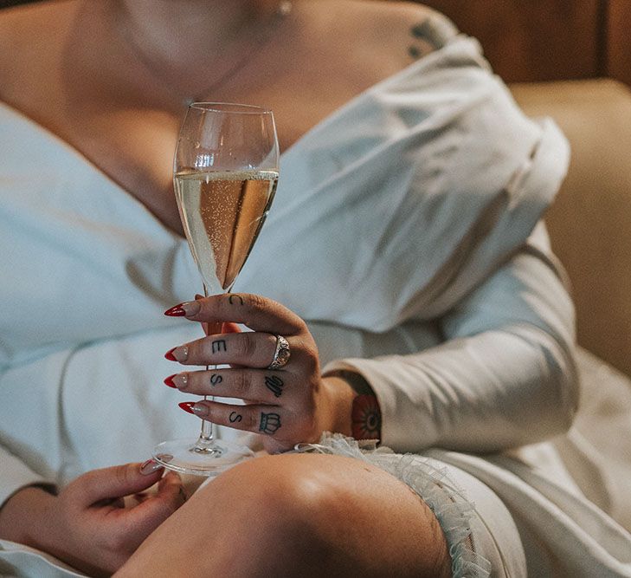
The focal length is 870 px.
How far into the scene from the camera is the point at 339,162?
1.12m

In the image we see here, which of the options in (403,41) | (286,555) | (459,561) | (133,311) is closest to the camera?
(286,555)

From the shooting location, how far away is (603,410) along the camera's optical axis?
1355mm

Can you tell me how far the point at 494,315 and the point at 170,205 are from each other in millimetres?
435

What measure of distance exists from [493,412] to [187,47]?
662 millimetres

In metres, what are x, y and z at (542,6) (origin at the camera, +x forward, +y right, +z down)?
(1.82, 0.47, -0.59)

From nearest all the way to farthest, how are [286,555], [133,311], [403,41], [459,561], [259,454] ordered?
1. [286,555]
2. [459,561]
3. [259,454]
4. [133,311]
5. [403,41]

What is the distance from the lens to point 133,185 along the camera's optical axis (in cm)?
110

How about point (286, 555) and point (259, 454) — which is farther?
point (259, 454)

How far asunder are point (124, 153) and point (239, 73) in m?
0.22

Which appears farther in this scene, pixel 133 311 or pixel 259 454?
pixel 133 311

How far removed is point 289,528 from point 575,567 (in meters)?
0.39

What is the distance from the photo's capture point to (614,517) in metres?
1.03

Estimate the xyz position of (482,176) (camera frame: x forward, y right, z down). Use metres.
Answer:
(1.14, 0.22, -0.15)

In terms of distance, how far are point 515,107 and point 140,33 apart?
544 mm

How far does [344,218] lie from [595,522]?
460mm

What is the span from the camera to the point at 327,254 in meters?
1.09

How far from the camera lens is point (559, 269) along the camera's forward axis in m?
1.17

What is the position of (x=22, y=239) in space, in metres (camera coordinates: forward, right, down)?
(1.09, -0.37, -0.06)

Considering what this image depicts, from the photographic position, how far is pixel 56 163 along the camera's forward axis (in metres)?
1.11

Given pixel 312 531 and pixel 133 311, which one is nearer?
pixel 312 531

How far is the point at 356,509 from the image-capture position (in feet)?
2.07

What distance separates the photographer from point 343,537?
61 cm
